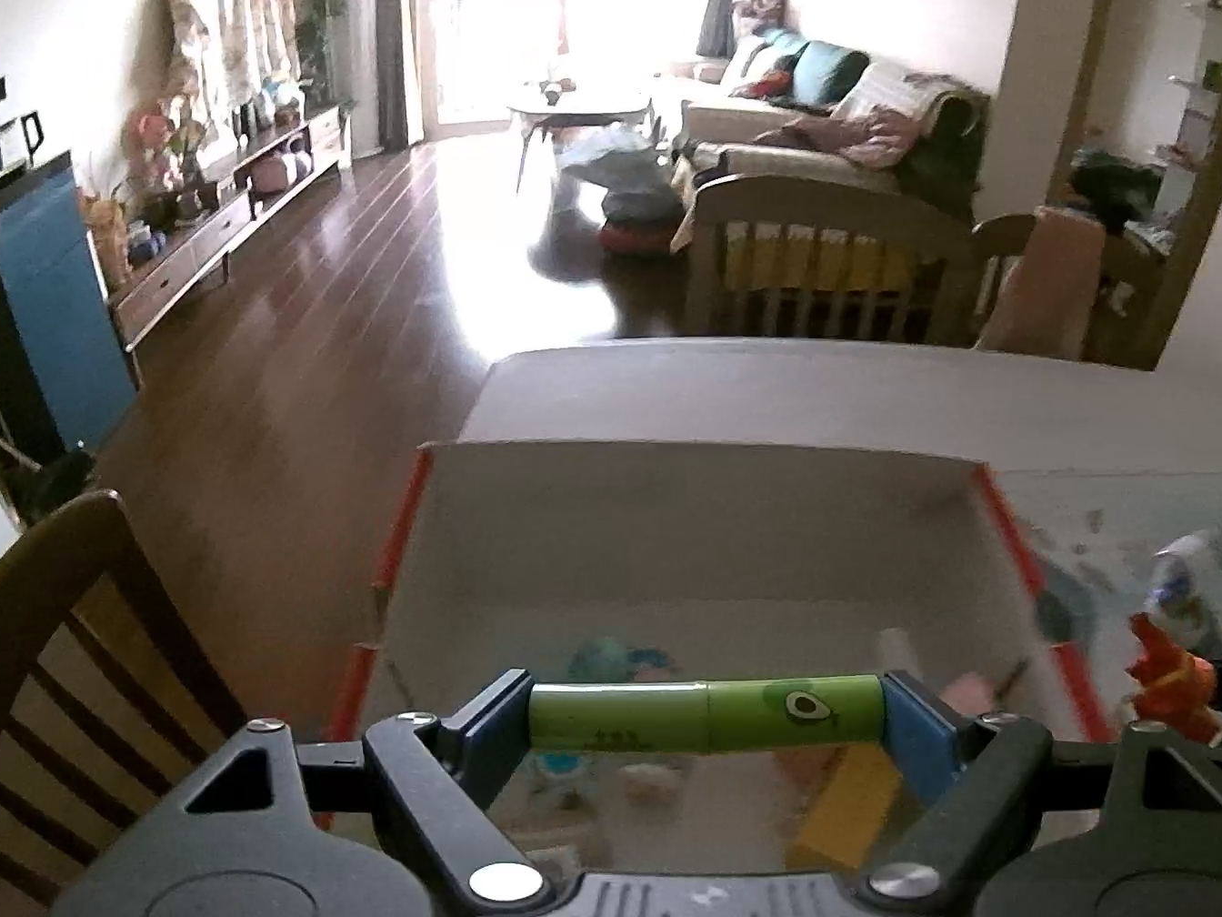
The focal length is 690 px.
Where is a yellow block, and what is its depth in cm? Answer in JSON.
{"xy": [842, 826], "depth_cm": 25.8}
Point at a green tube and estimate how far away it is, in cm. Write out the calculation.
Pixel: (701, 715)
Edges: (528, 722), (883, 711)
Size in pixels = √((883 - 528)² + (722 - 711)²) = 355 px
True size ≈ 7.9 cm
Distance from the camera = focal length × true size / size in pixels = 690 × 7.9 / 355 = 15.4 cm
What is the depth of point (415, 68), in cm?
341.8
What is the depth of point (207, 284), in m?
2.210
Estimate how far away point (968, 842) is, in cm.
6.5
